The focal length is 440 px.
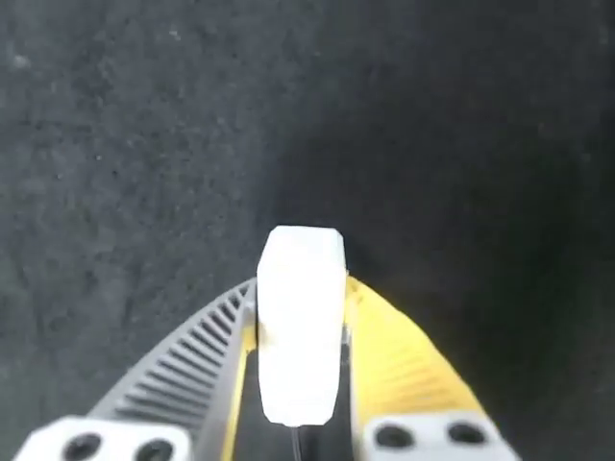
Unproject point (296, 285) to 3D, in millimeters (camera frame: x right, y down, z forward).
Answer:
(0, 15, 107)

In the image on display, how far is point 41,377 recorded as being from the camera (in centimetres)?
14.8

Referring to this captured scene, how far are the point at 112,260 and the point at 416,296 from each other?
0.09 meters

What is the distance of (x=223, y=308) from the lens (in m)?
0.11

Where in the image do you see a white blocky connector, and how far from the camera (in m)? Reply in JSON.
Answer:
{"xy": [299, 321], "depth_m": 0.112}

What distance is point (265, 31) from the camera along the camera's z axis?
0.11 m

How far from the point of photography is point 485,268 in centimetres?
13.4

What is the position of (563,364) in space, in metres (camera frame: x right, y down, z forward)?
(0.089, 0.046, 0.147)

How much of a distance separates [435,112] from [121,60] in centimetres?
8.2

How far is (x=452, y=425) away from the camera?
7.8cm

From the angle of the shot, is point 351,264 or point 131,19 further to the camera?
point 351,264

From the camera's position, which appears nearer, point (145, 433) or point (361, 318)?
point (145, 433)

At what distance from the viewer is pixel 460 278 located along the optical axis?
13.5 centimetres

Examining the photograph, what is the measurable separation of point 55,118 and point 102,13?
0.099 ft

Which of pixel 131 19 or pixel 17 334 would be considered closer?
pixel 131 19

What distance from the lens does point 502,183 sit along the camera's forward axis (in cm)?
12.4

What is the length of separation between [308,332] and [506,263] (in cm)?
6.6

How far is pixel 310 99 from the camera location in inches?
4.54
